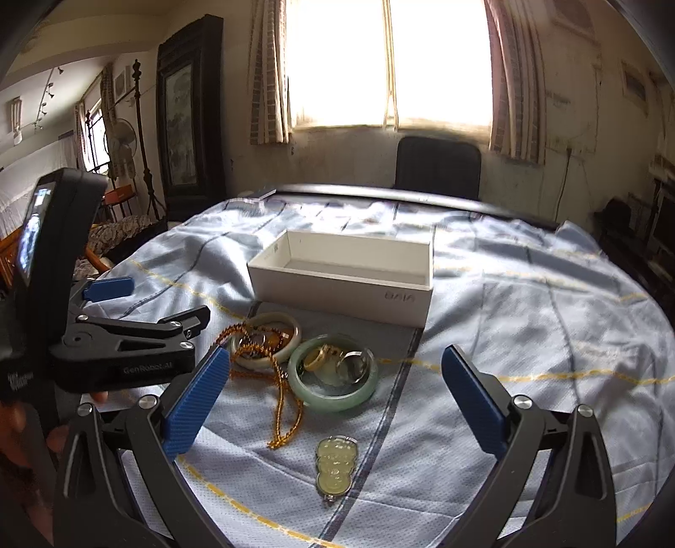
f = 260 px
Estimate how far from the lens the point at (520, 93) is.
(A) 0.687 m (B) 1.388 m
A
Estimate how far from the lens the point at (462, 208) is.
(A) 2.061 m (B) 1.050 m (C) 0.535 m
C
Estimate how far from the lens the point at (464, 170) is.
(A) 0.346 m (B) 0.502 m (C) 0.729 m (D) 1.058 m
D
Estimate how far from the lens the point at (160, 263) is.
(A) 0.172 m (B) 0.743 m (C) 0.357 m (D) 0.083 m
C
